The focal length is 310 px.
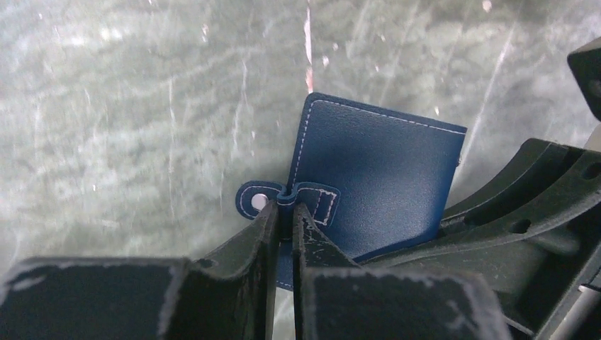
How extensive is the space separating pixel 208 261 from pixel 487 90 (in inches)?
8.09

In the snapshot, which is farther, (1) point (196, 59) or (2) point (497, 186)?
(2) point (497, 186)

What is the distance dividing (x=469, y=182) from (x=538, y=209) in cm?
9.3

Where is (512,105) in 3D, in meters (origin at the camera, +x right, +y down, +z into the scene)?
(0.148, -0.046, 0.211)

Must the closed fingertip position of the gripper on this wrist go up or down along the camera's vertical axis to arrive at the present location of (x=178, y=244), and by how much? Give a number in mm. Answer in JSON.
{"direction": "down", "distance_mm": 19}

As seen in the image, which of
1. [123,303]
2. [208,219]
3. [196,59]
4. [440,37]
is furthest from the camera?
[440,37]

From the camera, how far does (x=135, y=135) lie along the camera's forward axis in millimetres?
133

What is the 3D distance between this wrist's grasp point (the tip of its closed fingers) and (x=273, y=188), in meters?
0.011

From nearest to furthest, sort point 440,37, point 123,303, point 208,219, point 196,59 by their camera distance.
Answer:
point 123,303
point 196,59
point 208,219
point 440,37

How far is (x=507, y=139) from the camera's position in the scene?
0.218 m

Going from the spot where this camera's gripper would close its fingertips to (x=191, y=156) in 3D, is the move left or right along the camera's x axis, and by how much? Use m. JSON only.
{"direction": "left", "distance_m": 0.045}

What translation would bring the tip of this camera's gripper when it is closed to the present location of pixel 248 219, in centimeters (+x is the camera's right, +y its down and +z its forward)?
(-2.1, 0.8, 1.2)

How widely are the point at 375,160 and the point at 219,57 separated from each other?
8.5 cm

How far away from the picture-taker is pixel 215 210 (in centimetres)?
15.4

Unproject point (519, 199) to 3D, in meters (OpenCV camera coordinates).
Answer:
(0.108, 0.013, 0.148)

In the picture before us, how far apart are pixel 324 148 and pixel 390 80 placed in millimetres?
63

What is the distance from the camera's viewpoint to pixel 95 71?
0.122 metres

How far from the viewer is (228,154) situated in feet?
0.491

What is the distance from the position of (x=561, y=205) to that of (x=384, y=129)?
0.074 meters

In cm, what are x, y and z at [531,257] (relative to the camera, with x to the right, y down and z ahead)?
(10.1, 3.7, 13.2)

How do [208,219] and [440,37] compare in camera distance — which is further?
[440,37]

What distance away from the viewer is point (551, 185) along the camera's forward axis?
12.7 cm

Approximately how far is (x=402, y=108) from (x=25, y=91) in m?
0.177

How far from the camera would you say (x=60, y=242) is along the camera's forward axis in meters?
0.133

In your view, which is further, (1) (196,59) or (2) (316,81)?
(2) (316,81)

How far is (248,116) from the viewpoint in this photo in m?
0.148

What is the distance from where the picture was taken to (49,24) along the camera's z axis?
0.113 metres
